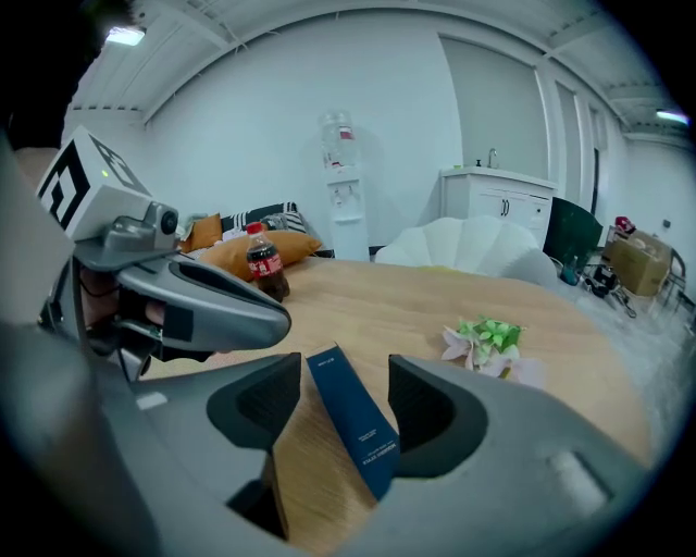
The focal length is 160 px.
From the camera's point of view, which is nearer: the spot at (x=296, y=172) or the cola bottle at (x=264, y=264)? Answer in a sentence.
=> Between the spot at (x=296, y=172) and the cola bottle at (x=264, y=264), the one closer to the camera is the cola bottle at (x=264, y=264).
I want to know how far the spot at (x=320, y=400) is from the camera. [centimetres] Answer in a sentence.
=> Measured from the camera, the spot at (x=320, y=400) is 14.7 centimetres away.
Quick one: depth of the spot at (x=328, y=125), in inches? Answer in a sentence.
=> The distance between the lens and the spot at (x=328, y=125) is 37.9 inches.
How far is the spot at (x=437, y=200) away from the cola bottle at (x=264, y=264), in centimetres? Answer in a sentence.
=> As the crow flies, the spot at (x=437, y=200) to the cola bottle at (x=264, y=264) is 160.8 centimetres.
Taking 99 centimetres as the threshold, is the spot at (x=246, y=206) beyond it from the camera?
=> yes
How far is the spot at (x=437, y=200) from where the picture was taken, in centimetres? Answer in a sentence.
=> Relative to the camera, the spot at (x=437, y=200) sits at a depth of 133.8 centimetres.
